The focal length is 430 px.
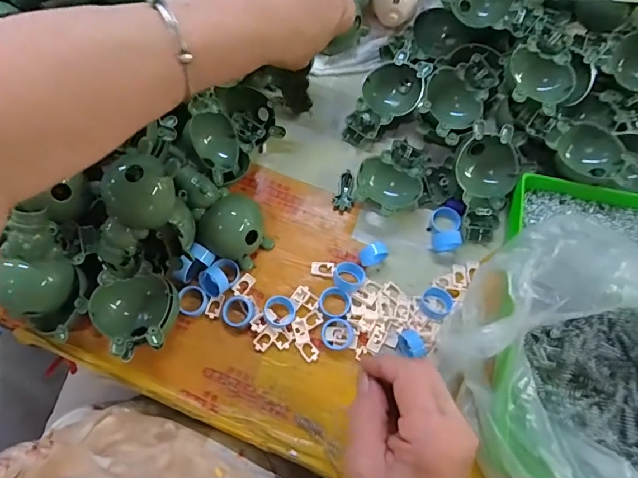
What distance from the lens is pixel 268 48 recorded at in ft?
0.958

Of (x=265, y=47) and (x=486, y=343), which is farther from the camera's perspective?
(x=486, y=343)

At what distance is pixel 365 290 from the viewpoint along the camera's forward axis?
39.0 cm

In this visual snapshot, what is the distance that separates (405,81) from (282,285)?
0.836 feet

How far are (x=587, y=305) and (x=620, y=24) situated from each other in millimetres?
291

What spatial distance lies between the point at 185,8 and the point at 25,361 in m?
0.486

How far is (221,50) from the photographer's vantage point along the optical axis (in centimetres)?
26.9

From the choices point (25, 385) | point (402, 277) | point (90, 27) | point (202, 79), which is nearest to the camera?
point (90, 27)

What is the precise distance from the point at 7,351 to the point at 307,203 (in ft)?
1.344

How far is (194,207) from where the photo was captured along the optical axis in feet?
1.231

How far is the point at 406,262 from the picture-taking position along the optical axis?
0.404 m

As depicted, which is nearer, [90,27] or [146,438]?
[90,27]

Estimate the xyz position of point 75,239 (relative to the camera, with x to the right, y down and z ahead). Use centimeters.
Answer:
(-20.6, 0.0, 35.6)

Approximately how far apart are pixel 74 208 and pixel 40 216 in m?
0.029

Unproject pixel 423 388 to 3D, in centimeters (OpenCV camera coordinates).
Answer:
(6.2, 9.0, 26.2)

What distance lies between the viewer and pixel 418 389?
0.857ft

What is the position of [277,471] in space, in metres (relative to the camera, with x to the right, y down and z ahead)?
(-0.035, 0.190, 0.353)

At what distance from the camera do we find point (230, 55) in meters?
0.275

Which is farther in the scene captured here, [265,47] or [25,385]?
[25,385]

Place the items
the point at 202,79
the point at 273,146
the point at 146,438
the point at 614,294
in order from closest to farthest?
1. the point at 202,79
2. the point at 614,294
3. the point at 146,438
4. the point at 273,146

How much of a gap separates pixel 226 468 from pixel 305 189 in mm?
251

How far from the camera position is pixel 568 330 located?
0.352 meters

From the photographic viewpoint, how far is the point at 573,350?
34.2cm
